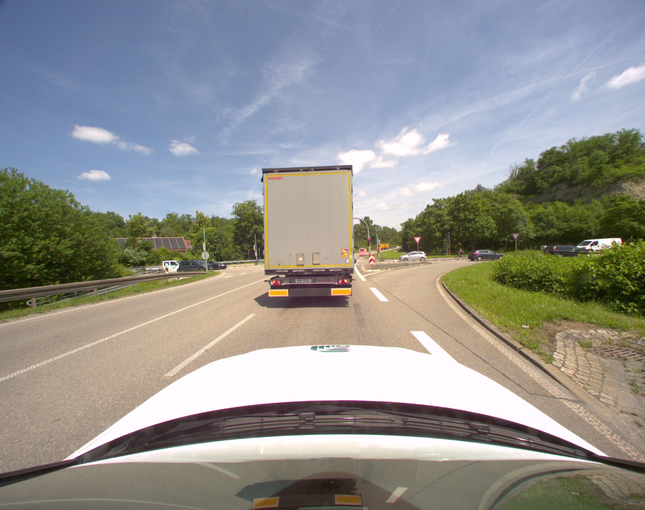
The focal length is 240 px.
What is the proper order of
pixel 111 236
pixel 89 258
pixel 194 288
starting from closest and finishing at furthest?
pixel 194 288 < pixel 89 258 < pixel 111 236

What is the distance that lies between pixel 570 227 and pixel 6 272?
3198 inches

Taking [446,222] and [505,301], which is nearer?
[505,301]

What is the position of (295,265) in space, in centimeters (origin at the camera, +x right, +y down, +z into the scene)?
(-91, 34, 685)

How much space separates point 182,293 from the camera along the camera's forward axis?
10696 millimetres

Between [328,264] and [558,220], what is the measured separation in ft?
235

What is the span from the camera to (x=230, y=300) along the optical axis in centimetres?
839

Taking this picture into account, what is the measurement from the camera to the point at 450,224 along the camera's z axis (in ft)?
160

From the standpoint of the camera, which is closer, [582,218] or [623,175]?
[582,218]

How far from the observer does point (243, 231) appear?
58215mm

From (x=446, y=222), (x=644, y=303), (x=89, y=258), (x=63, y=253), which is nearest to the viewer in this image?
(x=644, y=303)

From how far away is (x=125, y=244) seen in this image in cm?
4887

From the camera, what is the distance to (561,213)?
188 ft

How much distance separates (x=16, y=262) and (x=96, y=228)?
4.31m

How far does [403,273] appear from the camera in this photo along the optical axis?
1724 cm

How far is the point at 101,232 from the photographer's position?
16703 mm

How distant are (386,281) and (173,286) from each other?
11.6m

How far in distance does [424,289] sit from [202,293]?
365 inches

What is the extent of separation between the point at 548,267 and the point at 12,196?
1000 inches

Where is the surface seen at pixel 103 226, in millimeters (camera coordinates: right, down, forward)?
(-17544, -2093, 18983)

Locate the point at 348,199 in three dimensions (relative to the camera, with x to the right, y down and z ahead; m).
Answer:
(0.61, -1.50, 6.80)

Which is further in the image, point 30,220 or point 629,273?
point 30,220

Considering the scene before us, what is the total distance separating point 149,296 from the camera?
395 inches
